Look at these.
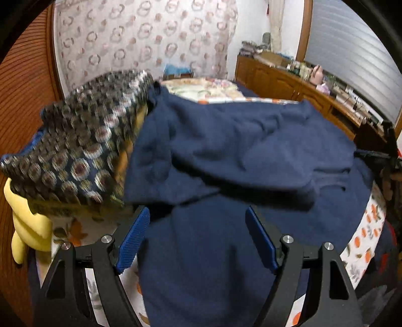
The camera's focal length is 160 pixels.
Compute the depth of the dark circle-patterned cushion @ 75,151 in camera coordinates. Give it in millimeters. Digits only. 97
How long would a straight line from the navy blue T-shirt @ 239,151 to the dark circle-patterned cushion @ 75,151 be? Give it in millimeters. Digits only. 178
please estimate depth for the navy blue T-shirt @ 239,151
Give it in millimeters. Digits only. 190
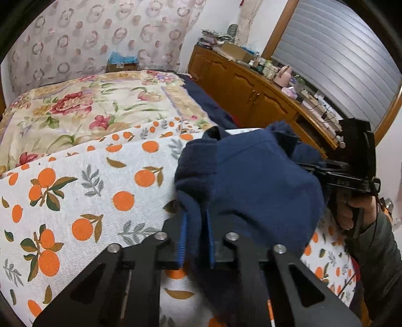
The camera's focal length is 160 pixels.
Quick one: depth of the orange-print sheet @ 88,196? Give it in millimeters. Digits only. 111
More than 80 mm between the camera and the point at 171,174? yes
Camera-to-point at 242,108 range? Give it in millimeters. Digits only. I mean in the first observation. 282
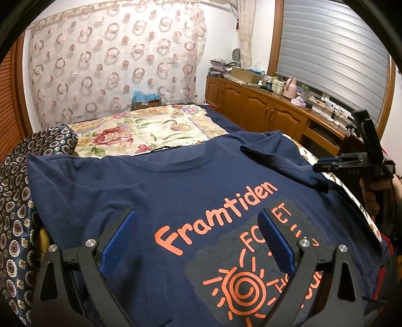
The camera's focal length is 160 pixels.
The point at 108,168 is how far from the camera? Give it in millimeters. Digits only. 195
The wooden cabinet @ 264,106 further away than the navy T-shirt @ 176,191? yes
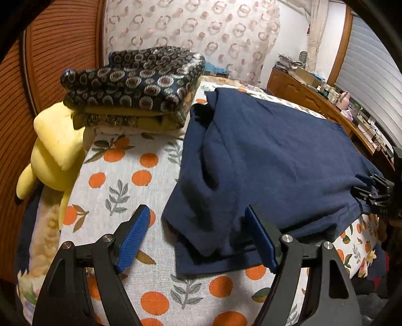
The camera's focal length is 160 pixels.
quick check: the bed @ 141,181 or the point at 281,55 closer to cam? bed @ 141,181
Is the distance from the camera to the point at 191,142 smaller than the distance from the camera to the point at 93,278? no
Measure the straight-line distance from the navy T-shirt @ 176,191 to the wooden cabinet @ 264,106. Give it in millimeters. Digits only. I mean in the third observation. 1353
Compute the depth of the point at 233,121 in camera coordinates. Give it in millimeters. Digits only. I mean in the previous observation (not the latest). 1654
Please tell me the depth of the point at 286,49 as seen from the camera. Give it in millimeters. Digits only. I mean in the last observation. 1357
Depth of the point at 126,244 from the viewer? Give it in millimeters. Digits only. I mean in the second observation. 101
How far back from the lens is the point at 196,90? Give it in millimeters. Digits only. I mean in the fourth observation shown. 192
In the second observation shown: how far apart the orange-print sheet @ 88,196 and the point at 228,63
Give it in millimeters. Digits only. 1521
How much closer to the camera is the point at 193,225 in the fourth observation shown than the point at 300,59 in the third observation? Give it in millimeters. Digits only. 910
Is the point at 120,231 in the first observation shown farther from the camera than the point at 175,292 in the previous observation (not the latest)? no
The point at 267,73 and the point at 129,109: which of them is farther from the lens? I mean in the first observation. point at 267,73
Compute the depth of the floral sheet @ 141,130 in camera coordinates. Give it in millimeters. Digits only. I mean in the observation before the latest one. 818
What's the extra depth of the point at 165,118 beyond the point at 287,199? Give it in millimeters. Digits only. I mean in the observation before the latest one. 783
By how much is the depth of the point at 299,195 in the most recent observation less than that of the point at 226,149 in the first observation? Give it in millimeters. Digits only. 49
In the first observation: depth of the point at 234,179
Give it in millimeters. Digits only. 158
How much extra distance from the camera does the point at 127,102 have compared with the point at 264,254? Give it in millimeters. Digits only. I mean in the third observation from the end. 555
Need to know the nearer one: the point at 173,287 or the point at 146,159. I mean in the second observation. point at 173,287
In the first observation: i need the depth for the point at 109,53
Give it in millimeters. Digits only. 1123
